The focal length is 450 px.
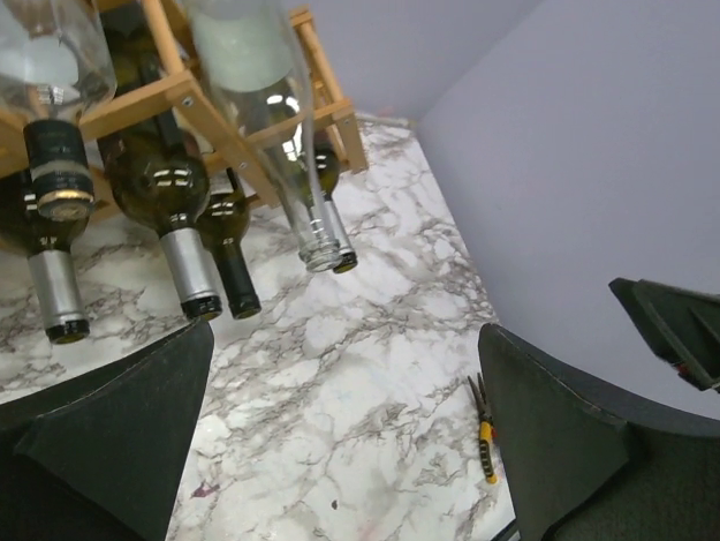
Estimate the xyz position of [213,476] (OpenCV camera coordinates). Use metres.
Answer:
(-0.142, 0.201, 0.435)

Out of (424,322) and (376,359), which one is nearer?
(376,359)

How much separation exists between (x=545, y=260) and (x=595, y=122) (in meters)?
0.24

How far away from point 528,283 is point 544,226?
0.11m

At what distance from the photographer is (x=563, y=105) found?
0.75 m

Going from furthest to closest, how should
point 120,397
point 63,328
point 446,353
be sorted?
point 446,353
point 63,328
point 120,397

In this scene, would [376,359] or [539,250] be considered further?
[539,250]

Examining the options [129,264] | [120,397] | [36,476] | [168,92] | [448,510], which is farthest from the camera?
[448,510]

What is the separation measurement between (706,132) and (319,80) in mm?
550

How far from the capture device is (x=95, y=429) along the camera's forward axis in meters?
0.08

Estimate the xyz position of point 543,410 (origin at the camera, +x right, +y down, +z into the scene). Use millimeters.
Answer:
(40, 31, 97)

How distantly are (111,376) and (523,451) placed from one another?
0.318 feet

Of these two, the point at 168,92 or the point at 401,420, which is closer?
the point at 168,92

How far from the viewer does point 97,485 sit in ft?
0.28

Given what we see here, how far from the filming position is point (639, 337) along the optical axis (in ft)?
2.31

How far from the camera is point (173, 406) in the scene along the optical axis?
0.389ft

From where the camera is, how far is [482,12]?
0.73 m

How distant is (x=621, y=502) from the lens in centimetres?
6.8

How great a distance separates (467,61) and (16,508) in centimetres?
92.3

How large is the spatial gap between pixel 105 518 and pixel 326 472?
0.46 m

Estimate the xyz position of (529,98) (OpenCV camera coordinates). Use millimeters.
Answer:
(300, -304, 795)

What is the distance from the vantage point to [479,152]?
87.9 cm

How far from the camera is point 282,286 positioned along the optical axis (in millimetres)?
580
